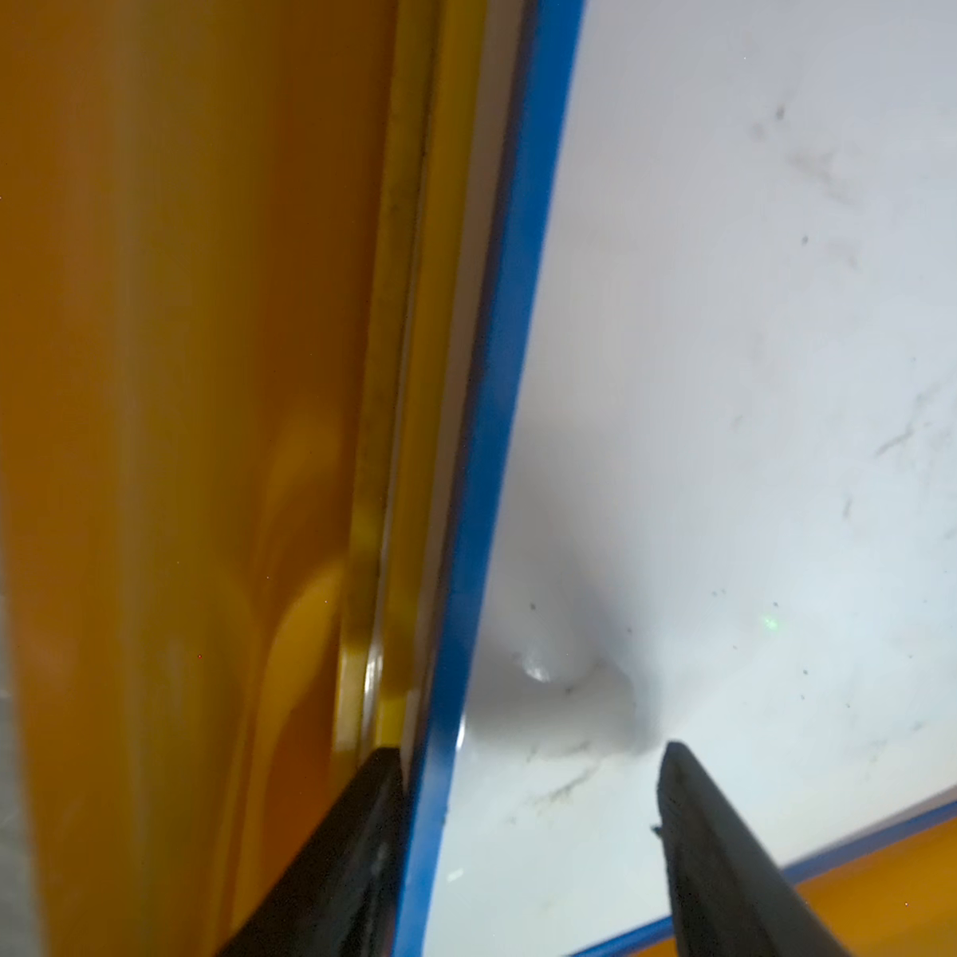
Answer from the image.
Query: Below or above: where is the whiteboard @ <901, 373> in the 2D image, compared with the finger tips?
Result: Above
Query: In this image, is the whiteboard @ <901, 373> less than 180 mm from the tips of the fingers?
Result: Yes
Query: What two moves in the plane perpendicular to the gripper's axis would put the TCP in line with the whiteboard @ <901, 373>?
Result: 65 mm right and 60 mm up
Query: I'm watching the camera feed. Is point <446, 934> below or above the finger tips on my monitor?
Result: Below
